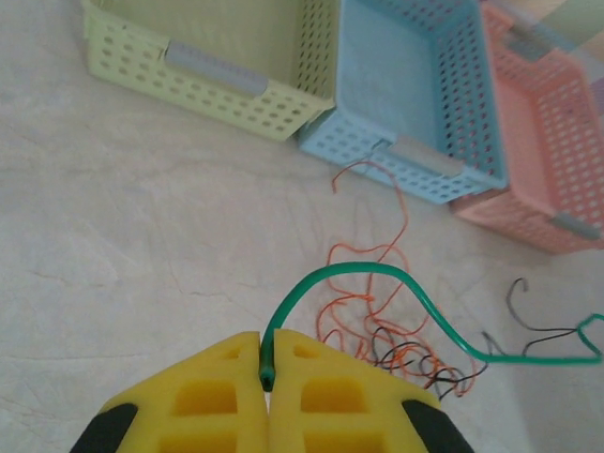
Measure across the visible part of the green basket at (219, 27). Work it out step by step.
Actual size ≈ 21.7 cm
Opposite edges: (88, 39), (336, 39)
Size in pixels = 336 − 88 = 248 px
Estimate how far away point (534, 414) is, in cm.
42.9
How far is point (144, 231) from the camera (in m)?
0.328
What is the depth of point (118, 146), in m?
0.345
